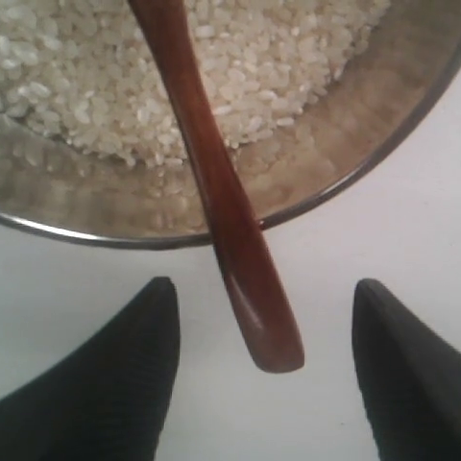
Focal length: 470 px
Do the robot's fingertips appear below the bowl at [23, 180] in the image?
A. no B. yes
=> B
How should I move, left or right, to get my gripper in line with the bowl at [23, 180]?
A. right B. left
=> B
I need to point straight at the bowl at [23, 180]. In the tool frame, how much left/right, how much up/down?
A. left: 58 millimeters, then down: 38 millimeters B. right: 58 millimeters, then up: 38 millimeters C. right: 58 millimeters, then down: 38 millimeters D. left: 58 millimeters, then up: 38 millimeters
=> D
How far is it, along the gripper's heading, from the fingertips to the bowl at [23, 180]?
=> 10 millimeters
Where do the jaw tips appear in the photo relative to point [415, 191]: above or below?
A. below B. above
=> A
